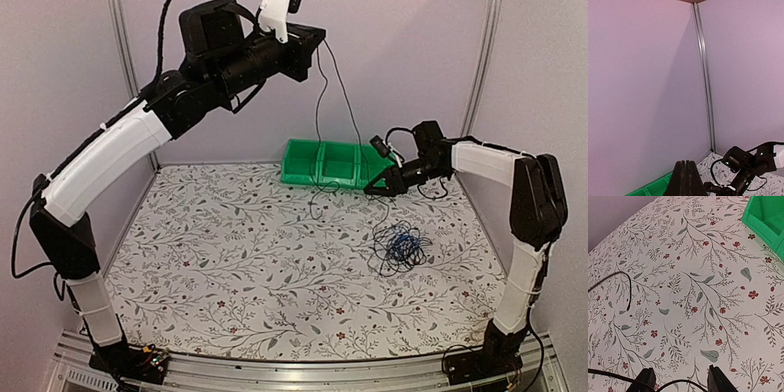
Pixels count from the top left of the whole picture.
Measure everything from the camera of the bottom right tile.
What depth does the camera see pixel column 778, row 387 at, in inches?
7.1 in
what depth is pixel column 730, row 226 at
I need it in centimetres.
36.2 cm
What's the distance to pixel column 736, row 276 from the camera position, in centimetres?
29.5 cm
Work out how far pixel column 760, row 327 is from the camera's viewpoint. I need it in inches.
9.3 in
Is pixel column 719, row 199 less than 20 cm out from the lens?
no
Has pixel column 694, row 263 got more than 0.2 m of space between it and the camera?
yes
